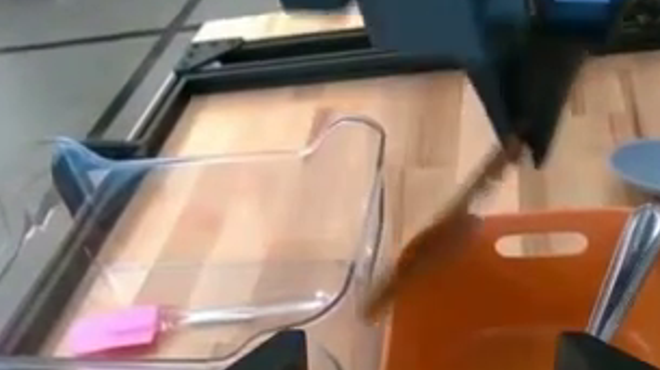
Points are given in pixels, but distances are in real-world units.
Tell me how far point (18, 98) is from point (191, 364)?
2820 mm

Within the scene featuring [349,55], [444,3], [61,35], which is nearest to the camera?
[444,3]

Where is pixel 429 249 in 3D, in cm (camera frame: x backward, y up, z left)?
(-36.4, -3.4, -5.3)

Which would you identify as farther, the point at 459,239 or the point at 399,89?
the point at 399,89

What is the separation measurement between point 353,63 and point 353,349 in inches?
13.52

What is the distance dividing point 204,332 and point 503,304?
0.19 m

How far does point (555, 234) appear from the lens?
359 mm

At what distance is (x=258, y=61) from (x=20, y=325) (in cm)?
36.6

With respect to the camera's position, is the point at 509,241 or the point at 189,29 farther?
the point at 189,29

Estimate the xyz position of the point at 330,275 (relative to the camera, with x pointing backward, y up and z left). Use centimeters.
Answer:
(-47.0, -6.1, -0.1)

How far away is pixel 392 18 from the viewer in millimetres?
203

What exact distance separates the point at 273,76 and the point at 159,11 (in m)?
2.87

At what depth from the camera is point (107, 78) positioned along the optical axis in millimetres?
2935

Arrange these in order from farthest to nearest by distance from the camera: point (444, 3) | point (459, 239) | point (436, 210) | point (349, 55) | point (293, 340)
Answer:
1. point (349, 55)
2. point (436, 210)
3. point (459, 239)
4. point (444, 3)
5. point (293, 340)

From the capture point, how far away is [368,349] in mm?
409

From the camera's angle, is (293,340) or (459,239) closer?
(293,340)

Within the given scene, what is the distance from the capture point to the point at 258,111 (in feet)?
2.20

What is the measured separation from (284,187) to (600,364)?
48.1cm

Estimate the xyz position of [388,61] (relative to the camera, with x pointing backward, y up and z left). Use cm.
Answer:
(-66.7, 11.5, -5.6)

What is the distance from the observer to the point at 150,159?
62.7cm

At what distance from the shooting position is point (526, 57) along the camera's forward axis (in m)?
0.26

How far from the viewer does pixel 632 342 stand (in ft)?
1.16

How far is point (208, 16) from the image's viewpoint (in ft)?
10.48
